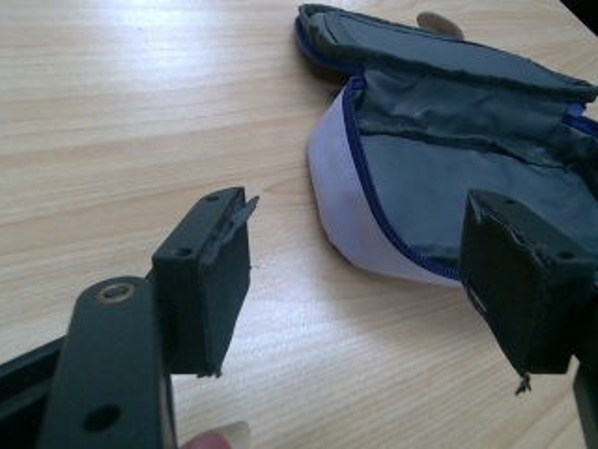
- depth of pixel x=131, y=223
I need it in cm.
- From where the picture was taken, pixel x=131, y=223 is about 18.7 cm away.
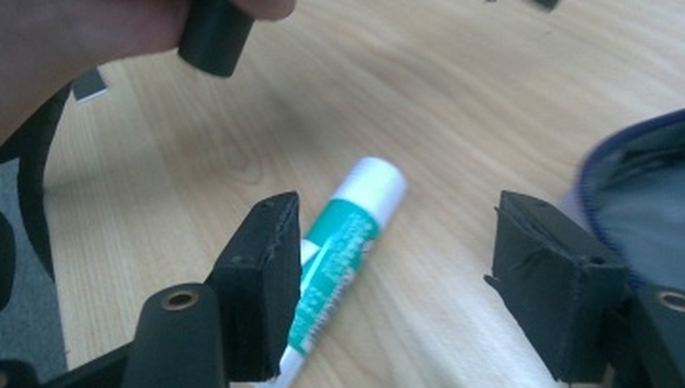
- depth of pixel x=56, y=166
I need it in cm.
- From where the picture was taken, pixel x=56, y=166 is about 23.9 cm away.
